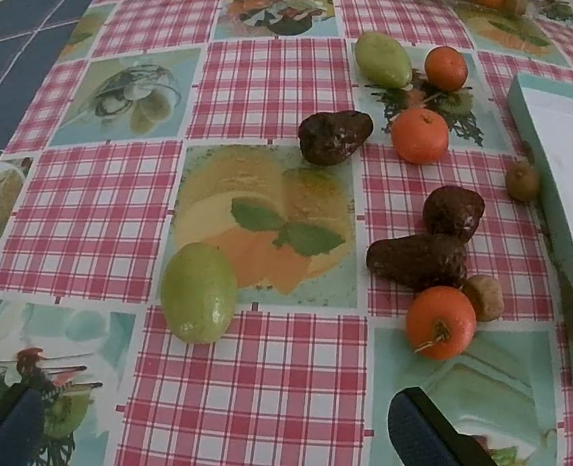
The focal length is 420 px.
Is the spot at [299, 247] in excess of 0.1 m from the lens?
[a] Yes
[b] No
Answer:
[a]
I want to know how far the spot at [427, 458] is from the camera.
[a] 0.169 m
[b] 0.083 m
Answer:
[b]
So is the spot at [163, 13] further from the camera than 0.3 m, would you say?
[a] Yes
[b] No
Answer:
[a]
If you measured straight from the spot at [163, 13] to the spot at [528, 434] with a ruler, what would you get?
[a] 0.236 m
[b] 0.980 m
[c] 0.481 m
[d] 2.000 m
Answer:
[c]
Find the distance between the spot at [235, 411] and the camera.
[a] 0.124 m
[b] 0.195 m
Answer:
[b]
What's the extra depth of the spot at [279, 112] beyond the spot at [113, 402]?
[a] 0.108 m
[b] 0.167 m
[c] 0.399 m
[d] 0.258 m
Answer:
[a]
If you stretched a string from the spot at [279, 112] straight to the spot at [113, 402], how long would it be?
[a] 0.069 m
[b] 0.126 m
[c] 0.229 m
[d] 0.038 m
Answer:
[c]
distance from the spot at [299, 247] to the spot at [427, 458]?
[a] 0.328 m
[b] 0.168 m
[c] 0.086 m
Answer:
[b]
